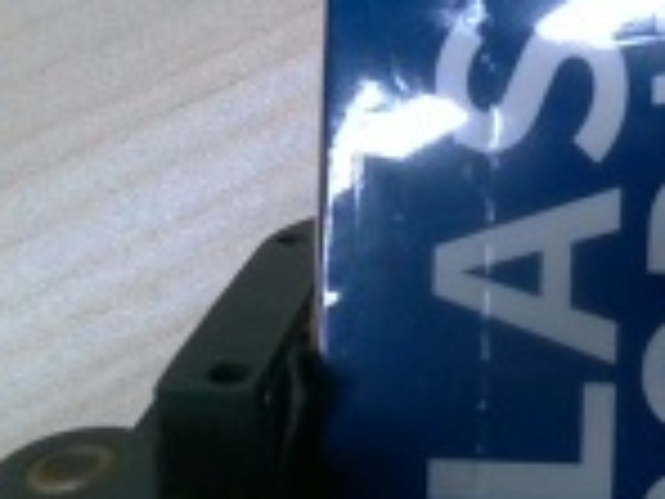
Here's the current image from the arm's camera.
In this picture, how far from the camera is point <523, 496>? Answer in metres.
Answer:
I'd say 0.064 m.
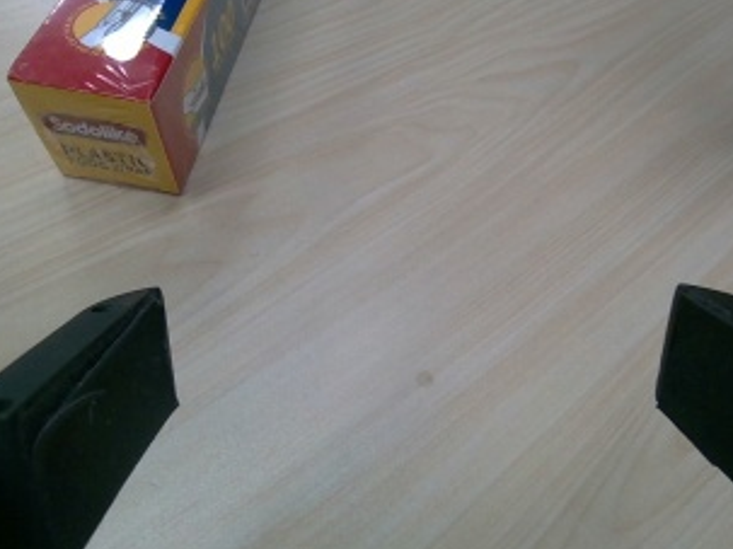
In this picture, how far from the camera is point <335, 303>? Answer in metres.
Answer:
I'd say 0.211 m.
